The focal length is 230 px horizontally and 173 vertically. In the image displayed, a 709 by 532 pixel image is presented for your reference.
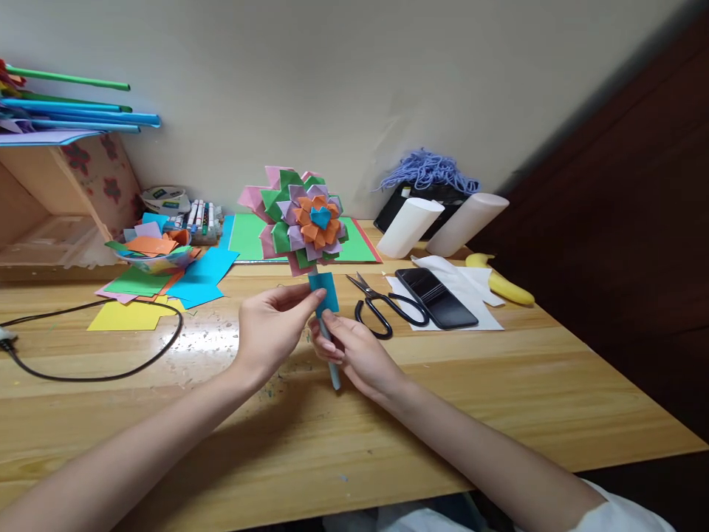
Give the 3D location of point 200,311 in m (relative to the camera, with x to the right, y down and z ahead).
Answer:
(-0.231, 0.093, 0.310)

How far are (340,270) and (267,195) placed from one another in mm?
301

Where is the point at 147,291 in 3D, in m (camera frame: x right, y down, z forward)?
(-0.322, 0.054, 0.298)

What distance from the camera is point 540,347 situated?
0.45 meters

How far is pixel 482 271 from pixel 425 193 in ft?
0.75

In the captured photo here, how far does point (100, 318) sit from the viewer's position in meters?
0.25

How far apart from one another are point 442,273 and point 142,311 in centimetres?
53.0

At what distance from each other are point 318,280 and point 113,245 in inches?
12.87

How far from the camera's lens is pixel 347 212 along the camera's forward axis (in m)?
0.62

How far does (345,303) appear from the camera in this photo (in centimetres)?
40.2

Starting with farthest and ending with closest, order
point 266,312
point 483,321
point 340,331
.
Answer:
point 483,321
point 340,331
point 266,312

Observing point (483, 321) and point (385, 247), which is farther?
point (385, 247)

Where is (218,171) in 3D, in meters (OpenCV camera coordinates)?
(-0.270, -0.253, 0.411)

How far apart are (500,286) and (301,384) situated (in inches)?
16.75

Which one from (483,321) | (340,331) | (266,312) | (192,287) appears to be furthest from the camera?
(483,321)

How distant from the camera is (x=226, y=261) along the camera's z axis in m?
0.39

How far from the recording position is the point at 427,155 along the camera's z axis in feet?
1.63

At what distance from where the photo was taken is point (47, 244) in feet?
0.97

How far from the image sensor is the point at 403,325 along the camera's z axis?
403 mm

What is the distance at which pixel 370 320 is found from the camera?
387mm

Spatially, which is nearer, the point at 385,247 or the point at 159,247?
the point at 159,247

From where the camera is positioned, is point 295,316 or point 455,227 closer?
point 295,316

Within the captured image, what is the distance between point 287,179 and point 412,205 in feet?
0.99
